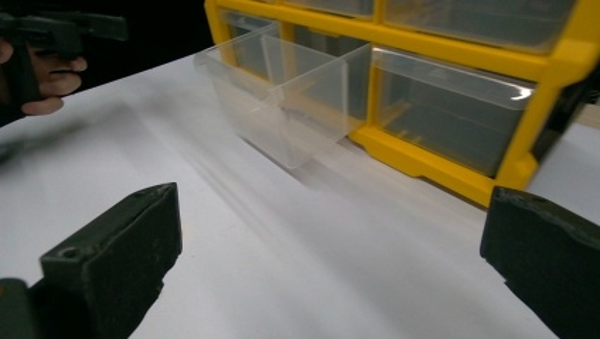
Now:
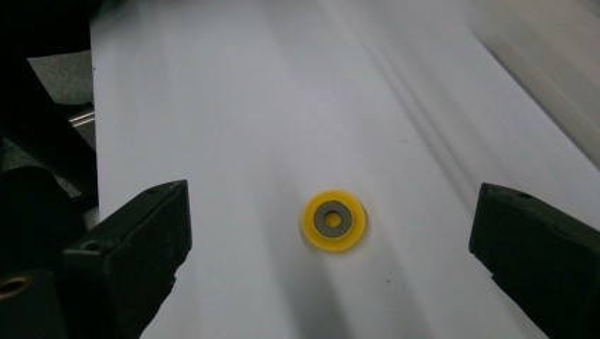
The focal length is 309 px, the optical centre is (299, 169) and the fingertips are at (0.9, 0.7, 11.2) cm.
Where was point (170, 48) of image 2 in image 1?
[47, 177]
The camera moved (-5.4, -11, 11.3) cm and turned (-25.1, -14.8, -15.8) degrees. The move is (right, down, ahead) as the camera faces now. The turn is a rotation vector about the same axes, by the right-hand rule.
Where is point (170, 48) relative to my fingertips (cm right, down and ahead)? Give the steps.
In image 1: (47, 177)
Lens distortion: small
With the camera's turn undone = (47, 177) rotated by (25.1, 14.8, 15.8) degrees = (162, -14)
Shift in y = -14 − 48 = -62 px
Pixels from centre = -14 − 169 = -183 px
Depth = (focal length × move down − pixels from centre × move ahead) / shift = (309 × (-11) − (-183) × 11.3) / (-62) = (-3399 − (-2067.9)) / (-62) = -1331.1 / (-62) = 21.5 cm
Right of the camera = (x − centre x) × depth / focal length = (170 − 299) × 21.5 / 309 = -9.0 cm
Down from the camera = (y − centre y) × depth / focal length = (48 − 169) × 21.5 / 309 = -8.4 cm
Offset = (right, down, depth) − fingertips = (-9.0, -8.4, 21.5) − (0.9, 0.7, 11.2) = (-9.9, -9.1, 10.3) cm
Between the fingers? no
